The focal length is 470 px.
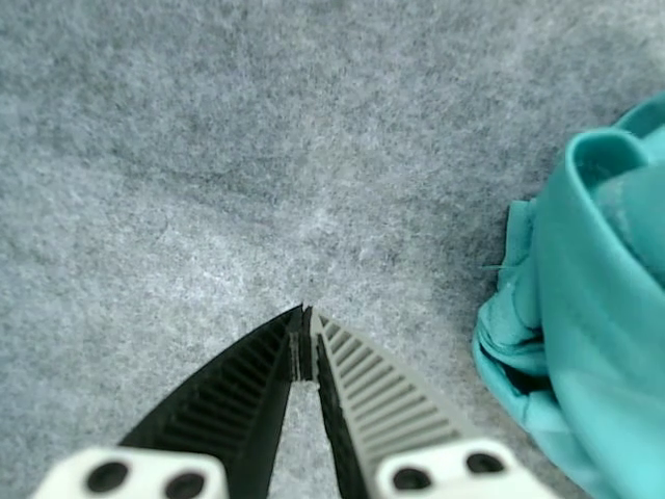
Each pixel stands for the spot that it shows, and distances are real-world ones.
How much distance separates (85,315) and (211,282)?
4.2 cm

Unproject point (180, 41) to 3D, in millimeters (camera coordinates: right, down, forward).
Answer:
(-38, -54, 125)

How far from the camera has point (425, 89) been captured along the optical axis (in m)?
0.13

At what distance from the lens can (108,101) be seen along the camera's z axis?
5.10 inches

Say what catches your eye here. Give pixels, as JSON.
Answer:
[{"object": "teal shirt", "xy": [592, 301]}]

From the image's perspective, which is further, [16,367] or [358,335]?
[16,367]

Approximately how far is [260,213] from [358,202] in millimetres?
29

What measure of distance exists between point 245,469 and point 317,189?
0.259 feet

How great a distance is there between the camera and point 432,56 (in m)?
0.13

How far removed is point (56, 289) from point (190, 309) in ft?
0.14

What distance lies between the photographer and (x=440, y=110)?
13.0 cm

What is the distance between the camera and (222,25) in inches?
4.86

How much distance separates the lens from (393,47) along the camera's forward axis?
0.410 ft

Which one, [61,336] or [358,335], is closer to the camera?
[358,335]

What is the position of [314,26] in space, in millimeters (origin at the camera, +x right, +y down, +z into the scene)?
(-3, -57, 123)

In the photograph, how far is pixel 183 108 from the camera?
13.0 cm

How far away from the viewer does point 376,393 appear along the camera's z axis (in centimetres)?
9.2

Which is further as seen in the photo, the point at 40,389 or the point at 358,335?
the point at 40,389
